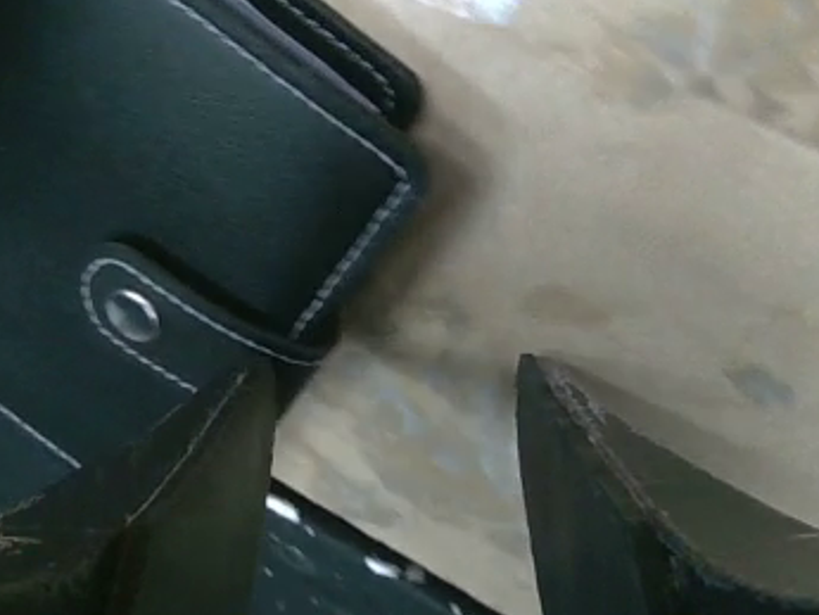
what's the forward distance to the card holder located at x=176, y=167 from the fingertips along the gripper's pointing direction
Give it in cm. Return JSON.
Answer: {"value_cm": 1.8}
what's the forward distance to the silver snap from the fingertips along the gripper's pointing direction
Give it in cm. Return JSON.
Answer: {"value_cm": 1.0}
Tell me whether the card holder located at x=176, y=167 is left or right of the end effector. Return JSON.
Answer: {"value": "left"}
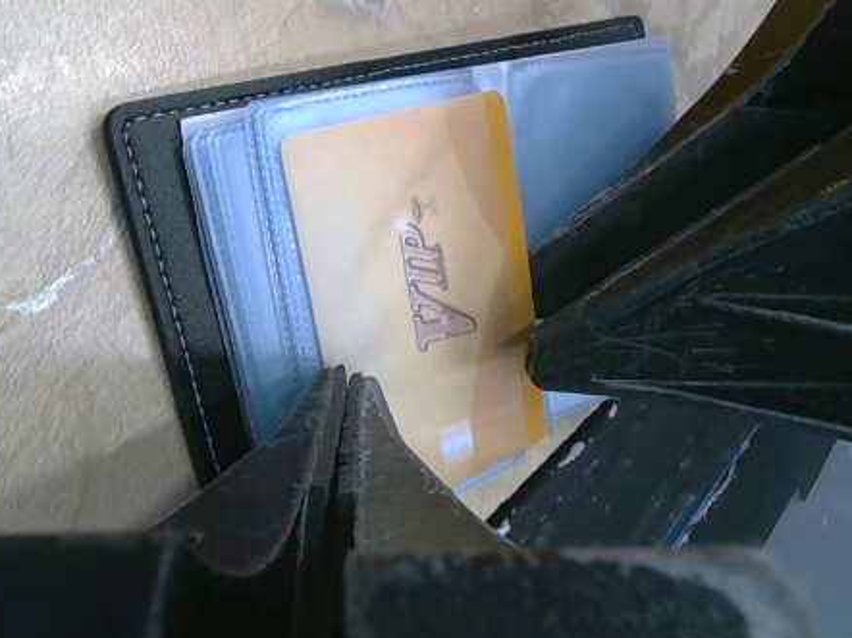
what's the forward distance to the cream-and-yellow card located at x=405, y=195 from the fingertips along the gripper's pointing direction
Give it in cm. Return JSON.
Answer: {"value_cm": 3.3}
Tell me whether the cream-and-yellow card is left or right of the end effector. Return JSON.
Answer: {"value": "right"}
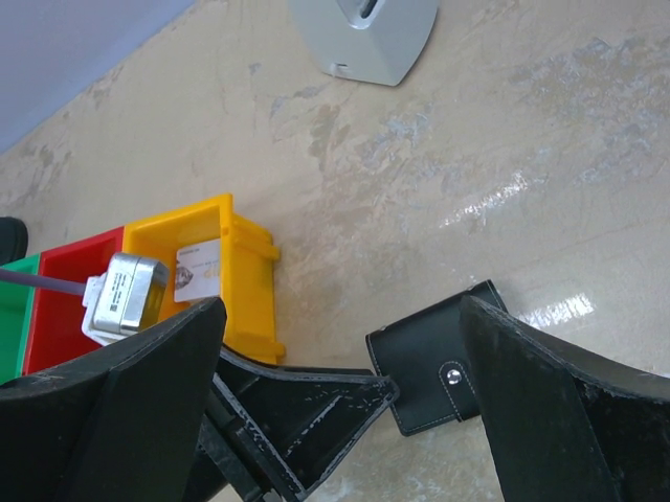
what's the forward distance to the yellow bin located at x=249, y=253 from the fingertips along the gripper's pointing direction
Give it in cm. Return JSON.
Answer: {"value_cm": 14.1}
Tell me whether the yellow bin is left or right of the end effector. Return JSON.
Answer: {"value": "left"}
